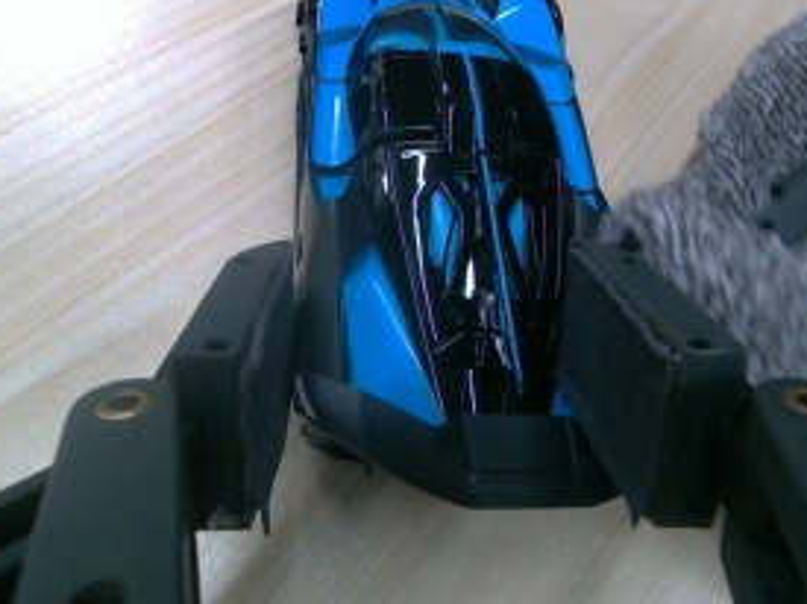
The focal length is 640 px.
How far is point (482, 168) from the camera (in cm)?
10.4
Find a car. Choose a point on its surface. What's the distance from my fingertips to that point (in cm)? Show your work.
Where the fingertips would meet: pixel (424, 294), depth: about 11.4 cm
Car: pixel (450, 197), depth: about 10.0 cm
Ahead = object depth - fingertip depth = 10.0 - 11.4 = -1.4 cm
Right of the fingertips: about 0.3 cm
Down from the fingertips: about -1.6 cm
Distance = sqrt(ahead^2 + right^2 + down^2) = sqrt((-1.4)^2 + 0.3^2 + (-1.6)^2) = 2.1 cm
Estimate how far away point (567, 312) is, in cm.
9.3
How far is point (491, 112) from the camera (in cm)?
11.2
